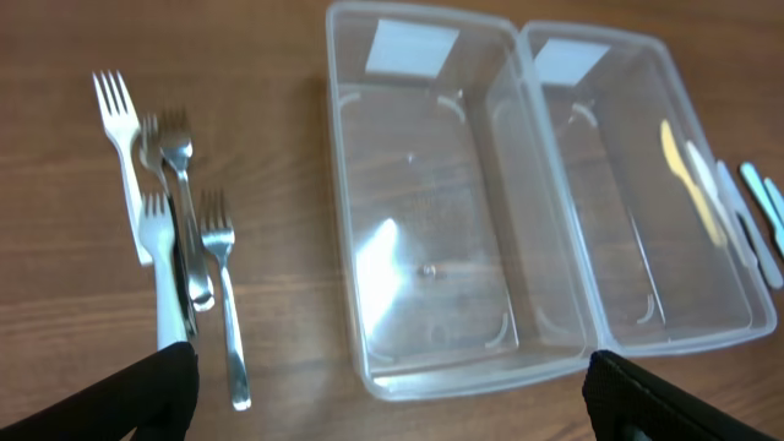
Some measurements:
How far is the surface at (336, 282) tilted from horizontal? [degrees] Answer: 0
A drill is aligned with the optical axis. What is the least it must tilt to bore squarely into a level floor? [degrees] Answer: 25
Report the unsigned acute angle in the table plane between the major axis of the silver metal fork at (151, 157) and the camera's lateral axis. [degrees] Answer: 70
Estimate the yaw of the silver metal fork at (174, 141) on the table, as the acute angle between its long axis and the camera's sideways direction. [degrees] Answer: 73
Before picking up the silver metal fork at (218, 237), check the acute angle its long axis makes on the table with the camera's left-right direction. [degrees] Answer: 78
